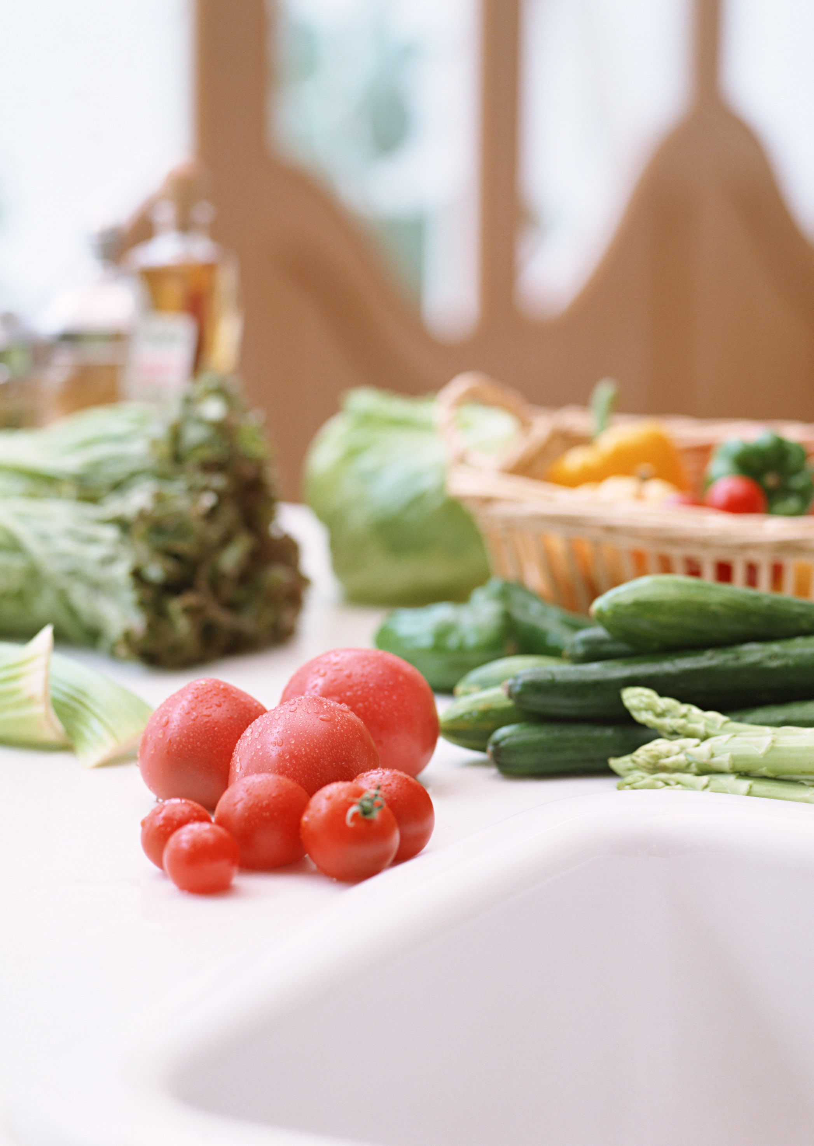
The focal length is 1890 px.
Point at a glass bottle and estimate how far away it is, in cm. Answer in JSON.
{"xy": [181, 303], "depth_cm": 169.1}
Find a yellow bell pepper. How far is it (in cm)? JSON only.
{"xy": [621, 457], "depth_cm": 137.3}
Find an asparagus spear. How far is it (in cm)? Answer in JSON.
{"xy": [678, 715], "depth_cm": 95.6}
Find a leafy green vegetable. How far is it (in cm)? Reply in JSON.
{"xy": [397, 500], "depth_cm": 141.3}
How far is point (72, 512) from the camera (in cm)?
124.3
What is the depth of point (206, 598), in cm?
121.0
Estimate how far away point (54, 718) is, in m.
1.02
